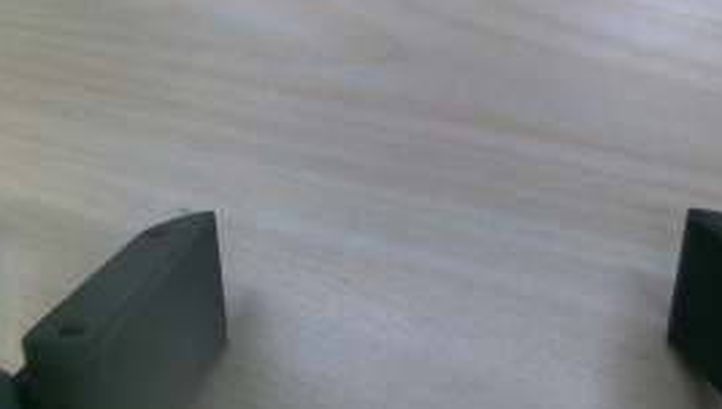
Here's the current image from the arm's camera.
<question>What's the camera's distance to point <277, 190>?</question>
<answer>approximately 0.121 m</answer>
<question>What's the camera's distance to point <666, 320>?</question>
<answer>approximately 0.108 m</answer>
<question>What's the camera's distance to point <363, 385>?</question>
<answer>approximately 0.104 m</answer>
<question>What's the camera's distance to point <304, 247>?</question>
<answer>approximately 0.115 m</answer>
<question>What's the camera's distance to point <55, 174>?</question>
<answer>approximately 0.126 m</answer>
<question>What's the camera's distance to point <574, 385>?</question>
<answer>approximately 0.103 m</answer>
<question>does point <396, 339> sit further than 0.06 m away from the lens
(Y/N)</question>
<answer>Y</answer>
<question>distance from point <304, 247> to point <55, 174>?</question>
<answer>approximately 0.056 m</answer>
